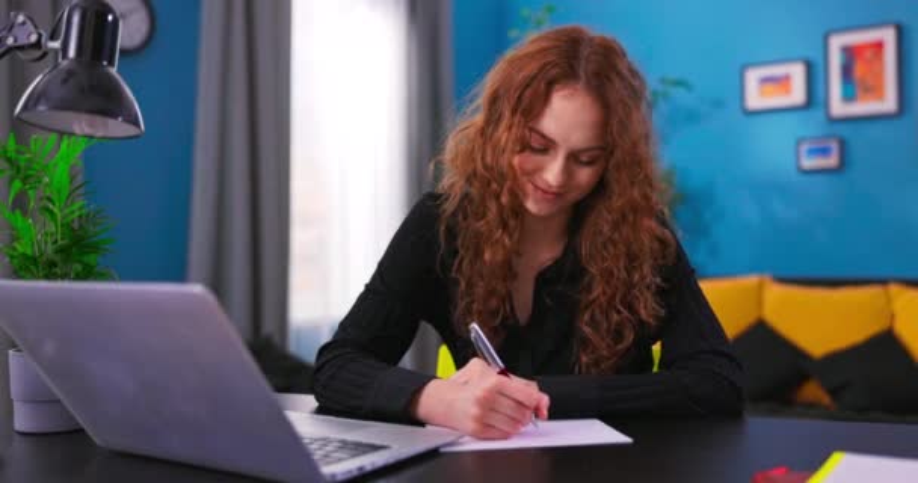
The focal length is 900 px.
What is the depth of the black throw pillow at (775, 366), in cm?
332.0
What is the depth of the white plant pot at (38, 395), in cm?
104.4
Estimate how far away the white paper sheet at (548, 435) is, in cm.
95.7
